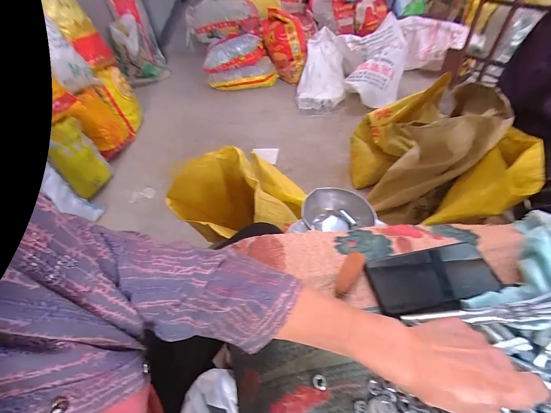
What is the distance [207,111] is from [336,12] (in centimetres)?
104.1

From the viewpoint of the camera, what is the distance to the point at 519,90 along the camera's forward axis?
1.995 feet

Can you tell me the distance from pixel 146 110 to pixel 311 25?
3.845 feet

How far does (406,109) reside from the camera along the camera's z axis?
1.030 meters

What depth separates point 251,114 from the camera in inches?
60.36

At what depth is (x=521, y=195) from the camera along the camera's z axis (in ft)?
1.803

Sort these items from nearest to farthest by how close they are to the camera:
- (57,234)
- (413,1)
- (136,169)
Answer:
(57,234) < (136,169) < (413,1)

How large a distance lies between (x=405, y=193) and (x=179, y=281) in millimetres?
770

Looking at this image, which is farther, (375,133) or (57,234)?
(375,133)

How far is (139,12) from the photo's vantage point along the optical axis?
4.650 ft

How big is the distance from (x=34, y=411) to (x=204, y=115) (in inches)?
63.37

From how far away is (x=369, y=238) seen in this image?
0.421m

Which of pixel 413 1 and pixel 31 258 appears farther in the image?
pixel 413 1

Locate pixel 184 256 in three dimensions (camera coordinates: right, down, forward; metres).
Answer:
(-0.093, 0.051, 0.260)

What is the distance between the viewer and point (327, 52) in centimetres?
161.4

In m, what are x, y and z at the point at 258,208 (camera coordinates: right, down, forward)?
(-0.039, 0.005, 0.590)

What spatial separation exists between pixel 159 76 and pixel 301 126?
94.4cm

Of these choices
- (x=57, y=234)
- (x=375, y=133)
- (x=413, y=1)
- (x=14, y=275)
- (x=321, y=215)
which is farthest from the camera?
(x=413, y=1)

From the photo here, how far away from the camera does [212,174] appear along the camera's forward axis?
2.336 ft

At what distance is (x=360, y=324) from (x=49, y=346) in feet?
0.804

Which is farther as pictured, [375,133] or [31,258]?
[375,133]

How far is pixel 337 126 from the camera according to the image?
1.489m

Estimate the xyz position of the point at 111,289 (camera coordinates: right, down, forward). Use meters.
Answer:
(-0.124, 0.063, 0.191)
